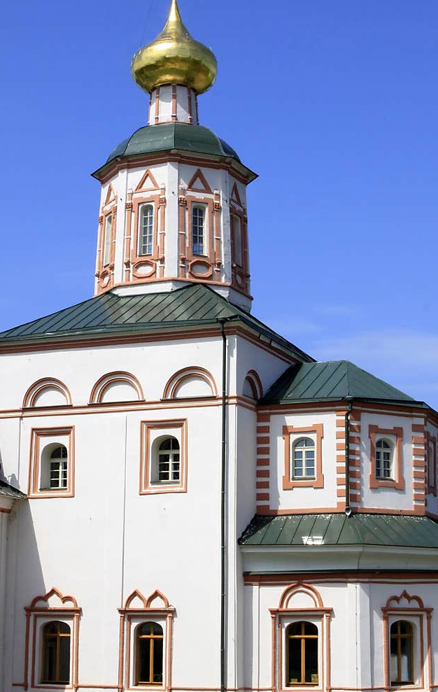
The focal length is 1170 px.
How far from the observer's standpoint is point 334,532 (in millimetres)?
27003

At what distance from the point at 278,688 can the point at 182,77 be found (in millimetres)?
17665

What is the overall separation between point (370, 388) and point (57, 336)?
26.2 ft

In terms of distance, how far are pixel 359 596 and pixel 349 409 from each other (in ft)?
14.8

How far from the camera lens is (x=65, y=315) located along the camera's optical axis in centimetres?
3079

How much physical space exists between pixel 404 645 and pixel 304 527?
3.60 m

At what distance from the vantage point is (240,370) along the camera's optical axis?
1100 inches

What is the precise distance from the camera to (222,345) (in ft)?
91.4

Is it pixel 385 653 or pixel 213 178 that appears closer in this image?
pixel 385 653

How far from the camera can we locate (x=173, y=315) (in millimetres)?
29245

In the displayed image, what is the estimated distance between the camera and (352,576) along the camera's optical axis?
26.7m

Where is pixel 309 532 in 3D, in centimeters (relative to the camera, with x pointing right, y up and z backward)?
(210, -434, -2720)

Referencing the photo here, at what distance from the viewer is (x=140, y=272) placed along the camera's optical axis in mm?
32086

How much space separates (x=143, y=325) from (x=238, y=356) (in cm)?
261

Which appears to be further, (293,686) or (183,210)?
(183,210)

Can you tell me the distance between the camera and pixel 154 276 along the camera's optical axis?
3184cm

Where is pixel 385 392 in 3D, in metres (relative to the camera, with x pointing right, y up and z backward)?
(4.18, -1.18, -29.60)

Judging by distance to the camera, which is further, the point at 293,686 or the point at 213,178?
the point at 213,178

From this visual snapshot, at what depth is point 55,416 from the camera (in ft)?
95.9

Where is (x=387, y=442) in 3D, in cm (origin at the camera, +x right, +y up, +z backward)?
(416, -239, -2903)

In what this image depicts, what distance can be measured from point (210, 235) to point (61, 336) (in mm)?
5587
